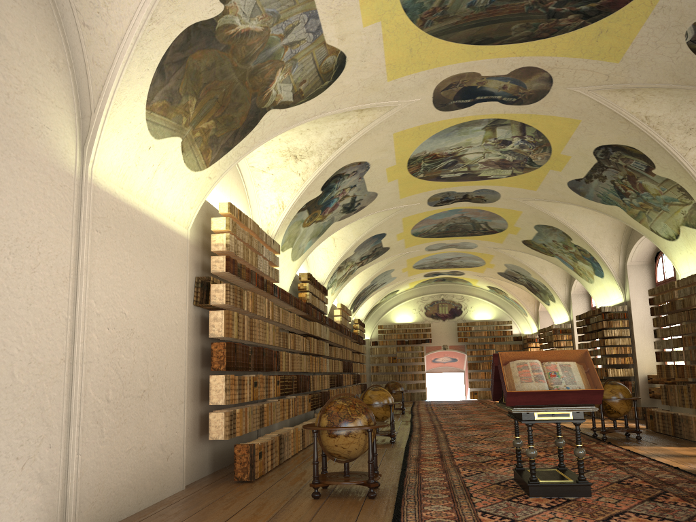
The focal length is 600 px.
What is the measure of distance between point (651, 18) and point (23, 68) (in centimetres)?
906

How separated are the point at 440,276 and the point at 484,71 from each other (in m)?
25.6

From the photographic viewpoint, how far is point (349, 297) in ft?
98.3

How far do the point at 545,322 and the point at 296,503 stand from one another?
30.9 m

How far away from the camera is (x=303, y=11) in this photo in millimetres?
8518

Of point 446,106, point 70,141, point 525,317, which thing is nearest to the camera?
point 70,141

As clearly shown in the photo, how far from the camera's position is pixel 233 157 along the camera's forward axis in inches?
414

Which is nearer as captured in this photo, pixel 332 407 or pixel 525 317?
pixel 332 407

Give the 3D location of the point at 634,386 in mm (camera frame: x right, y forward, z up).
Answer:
(9703, 20409, -3839)

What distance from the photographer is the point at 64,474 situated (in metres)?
6.48

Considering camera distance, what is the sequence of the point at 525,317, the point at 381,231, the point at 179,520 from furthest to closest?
the point at 525,317 > the point at 381,231 > the point at 179,520

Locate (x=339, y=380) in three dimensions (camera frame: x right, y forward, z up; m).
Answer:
(-0.34, 24.21, -4.31)

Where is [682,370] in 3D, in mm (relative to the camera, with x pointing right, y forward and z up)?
(8213, 14815, -2402)

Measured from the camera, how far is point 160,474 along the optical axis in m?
8.63

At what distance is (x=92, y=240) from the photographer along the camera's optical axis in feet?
23.2

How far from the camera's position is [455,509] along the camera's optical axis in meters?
7.47

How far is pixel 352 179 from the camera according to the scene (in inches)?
617

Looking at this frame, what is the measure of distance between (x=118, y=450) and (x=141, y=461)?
27.2 inches

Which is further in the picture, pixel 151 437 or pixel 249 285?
pixel 249 285

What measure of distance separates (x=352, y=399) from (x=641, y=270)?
15936mm

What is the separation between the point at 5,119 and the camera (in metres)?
5.79

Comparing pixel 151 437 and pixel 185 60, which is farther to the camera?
pixel 151 437

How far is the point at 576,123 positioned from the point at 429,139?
11.1 ft
